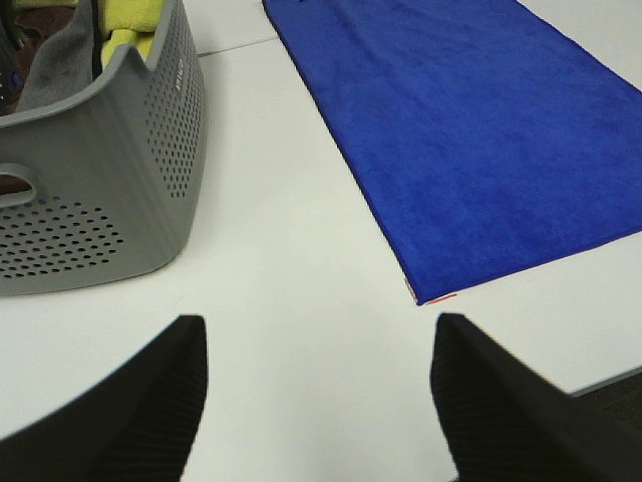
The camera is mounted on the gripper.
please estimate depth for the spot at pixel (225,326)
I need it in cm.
40.9cm
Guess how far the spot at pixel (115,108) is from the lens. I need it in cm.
32.2cm
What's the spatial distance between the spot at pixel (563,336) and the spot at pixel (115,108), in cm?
35.7cm
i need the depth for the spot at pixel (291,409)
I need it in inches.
14.2in
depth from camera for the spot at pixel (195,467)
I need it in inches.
13.4in
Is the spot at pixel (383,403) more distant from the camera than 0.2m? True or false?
True
